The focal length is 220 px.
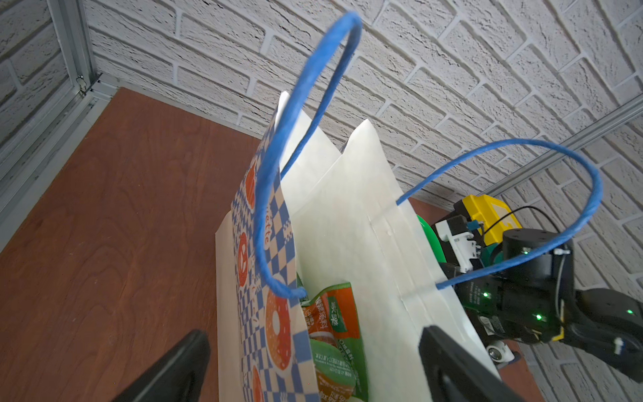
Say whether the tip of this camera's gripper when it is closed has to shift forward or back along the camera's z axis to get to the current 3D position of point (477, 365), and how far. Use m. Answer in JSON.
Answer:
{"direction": "back", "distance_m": 0.025}

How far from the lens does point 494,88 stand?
538 millimetres

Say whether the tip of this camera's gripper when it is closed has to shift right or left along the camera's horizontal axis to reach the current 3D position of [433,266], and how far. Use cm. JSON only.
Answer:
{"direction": "right", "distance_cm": 9.7}

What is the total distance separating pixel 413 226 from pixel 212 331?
293 mm

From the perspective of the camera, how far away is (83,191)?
0.32 meters

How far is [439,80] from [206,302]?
2.062 feet

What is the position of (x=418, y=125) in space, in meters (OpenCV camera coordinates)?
(0.275, -0.206, 0.605)

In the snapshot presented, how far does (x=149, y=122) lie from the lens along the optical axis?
1.408 feet

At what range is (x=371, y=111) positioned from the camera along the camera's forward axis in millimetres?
567

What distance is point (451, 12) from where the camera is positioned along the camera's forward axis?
42.0cm

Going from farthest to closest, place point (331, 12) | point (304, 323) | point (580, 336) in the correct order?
point (331, 12) > point (580, 336) > point (304, 323)

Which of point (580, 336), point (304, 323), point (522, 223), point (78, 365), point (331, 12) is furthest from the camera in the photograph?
point (522, 223)

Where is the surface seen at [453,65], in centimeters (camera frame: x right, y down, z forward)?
(29.9, -29.1, 49.1)

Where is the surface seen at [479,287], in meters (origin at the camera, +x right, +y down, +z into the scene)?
(0.271, 0.125, 0.374)

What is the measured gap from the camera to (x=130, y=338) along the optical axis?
0.883 feet

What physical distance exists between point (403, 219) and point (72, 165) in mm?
462

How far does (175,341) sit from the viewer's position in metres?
0.29

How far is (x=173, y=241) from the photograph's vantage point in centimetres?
34.5

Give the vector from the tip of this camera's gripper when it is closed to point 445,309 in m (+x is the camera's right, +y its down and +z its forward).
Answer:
(0.102, 0.025, 0.083)

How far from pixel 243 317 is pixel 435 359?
0.585 feet

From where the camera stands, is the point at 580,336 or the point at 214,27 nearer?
the point at 580,336

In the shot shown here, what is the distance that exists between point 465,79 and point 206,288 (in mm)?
663

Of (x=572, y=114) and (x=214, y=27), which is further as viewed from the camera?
(x=572, y=114)

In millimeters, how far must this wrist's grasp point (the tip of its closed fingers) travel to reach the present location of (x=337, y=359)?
192

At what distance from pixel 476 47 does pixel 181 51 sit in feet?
1.95

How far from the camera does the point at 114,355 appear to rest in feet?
0.84
